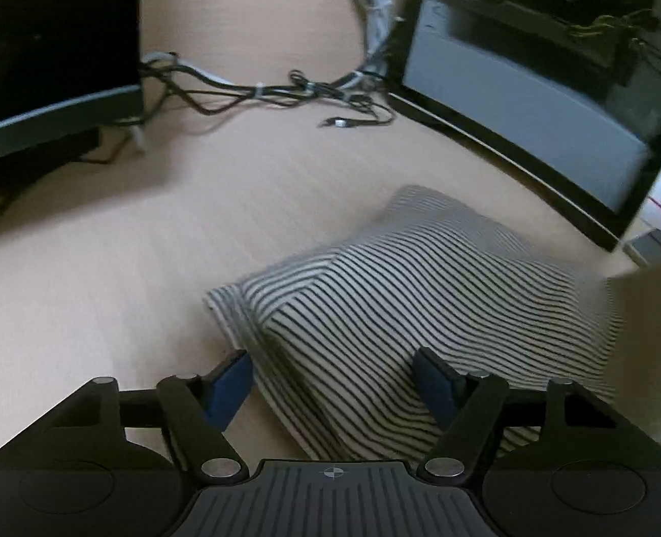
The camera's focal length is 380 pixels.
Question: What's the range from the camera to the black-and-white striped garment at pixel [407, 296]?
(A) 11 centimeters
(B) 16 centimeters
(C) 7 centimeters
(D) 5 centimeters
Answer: (B) 16 centimeters

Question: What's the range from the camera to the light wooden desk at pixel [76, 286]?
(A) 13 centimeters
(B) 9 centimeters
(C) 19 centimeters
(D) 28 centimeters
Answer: (C) 19 centimeters

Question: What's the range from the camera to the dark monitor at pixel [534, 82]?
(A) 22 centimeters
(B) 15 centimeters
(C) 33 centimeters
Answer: (C) 33 centimeters

